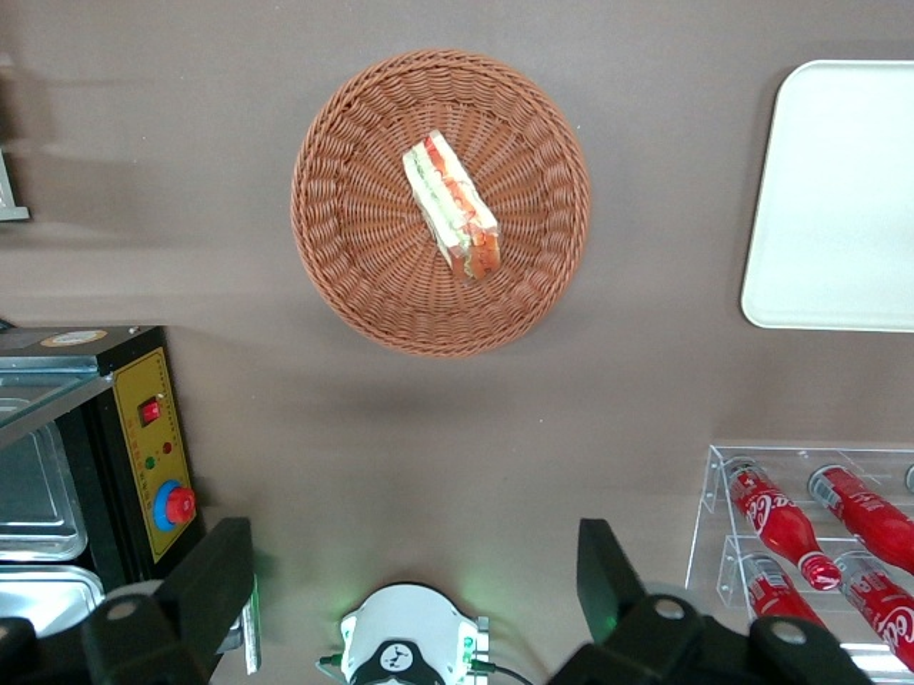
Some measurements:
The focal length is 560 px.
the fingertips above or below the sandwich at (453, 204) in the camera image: Below.
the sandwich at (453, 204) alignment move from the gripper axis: Right by 0.8 centimeters, up by 12.4 centimeters.
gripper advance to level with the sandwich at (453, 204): 34.8 centimeters.
